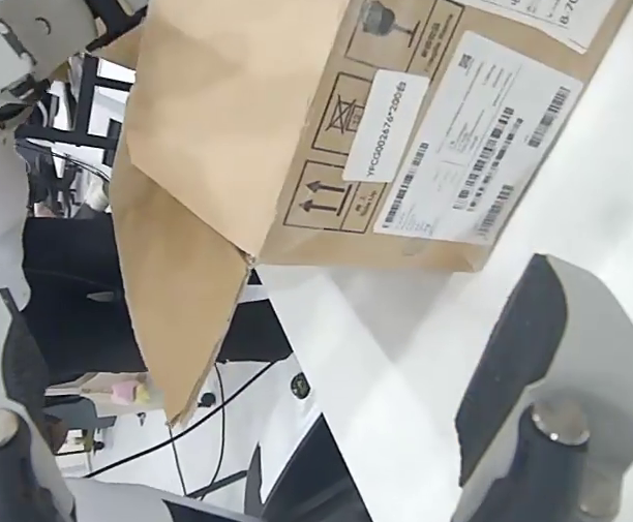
The front-to-back separation from the point at (550,371) back to the point at (559,99) is 199 millimetres.
The front-to-back separation from the point at (432,220) back to the point at (321,442) is 516 millimetres.
The front-to-back separation from the point at (525,460) back to the point at (268,502) is 757 millimetres.
Going straight from the point at (432,220) to the point at (559,99) covers 97 millimetres.
The point at (310,440) lies at roughly 811 millimetres from the camera.
